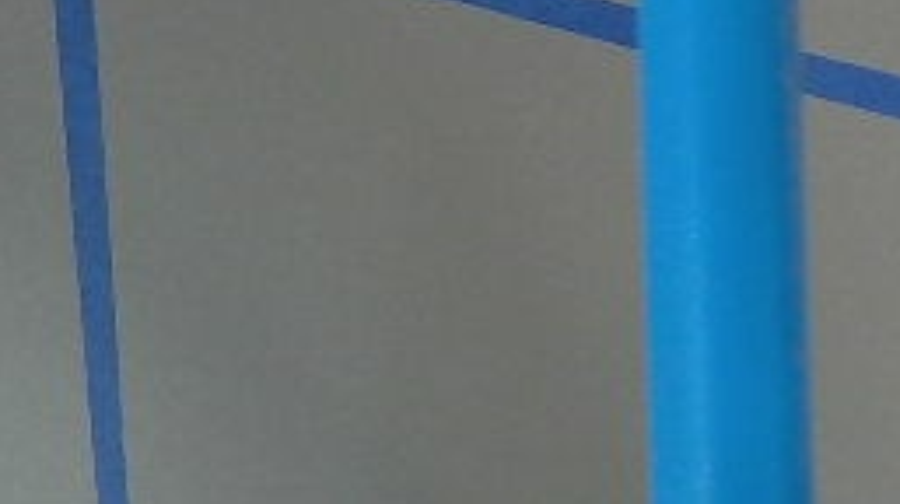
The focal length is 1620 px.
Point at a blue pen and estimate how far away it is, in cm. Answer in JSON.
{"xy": [726, 299], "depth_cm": 13.7}
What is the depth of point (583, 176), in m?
0.363
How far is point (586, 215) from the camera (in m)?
0.369
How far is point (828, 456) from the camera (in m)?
0.392
